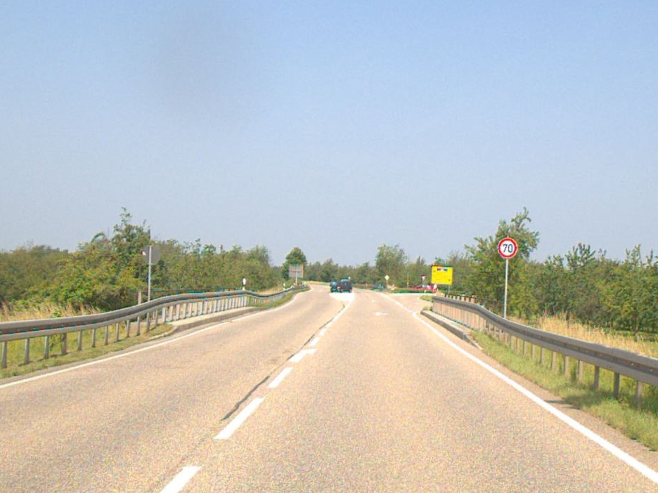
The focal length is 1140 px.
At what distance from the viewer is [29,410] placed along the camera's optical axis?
1347 cm

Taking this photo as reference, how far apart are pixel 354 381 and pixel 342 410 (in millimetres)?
4382

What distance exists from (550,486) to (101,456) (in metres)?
3.99

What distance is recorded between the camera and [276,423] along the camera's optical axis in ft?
41.7

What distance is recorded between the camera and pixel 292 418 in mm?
13181

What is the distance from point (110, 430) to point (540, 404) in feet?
19.5

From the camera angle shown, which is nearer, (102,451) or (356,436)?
(102,451)

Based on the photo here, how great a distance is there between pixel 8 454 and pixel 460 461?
3952 millimetres

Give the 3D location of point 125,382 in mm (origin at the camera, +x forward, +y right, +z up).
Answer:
(17597, -3125, -2001)

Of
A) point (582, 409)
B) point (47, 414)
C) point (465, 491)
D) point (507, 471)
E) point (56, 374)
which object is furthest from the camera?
point (56, 374)

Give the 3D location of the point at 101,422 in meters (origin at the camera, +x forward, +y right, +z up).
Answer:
(12.47, -2.47, -1.83)

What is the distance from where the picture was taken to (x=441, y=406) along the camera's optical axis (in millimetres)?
14548

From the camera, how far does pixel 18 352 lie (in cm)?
2360

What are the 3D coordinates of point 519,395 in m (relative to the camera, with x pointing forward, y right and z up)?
(16.13, 2.74, -2.05)

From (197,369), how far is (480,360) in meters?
6.59

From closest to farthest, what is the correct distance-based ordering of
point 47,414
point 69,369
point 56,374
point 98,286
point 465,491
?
point 465,491, point 47,414, point 56,374, point 69,369, point 98,286

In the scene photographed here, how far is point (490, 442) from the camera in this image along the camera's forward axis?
11047 millimetres

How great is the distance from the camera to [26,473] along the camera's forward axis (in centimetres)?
903

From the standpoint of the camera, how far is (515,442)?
1124cm

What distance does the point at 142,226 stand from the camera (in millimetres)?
76159

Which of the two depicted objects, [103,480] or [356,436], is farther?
[356,436]

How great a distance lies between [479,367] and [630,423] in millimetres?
9502

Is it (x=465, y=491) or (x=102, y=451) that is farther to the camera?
(x=102, y=451)
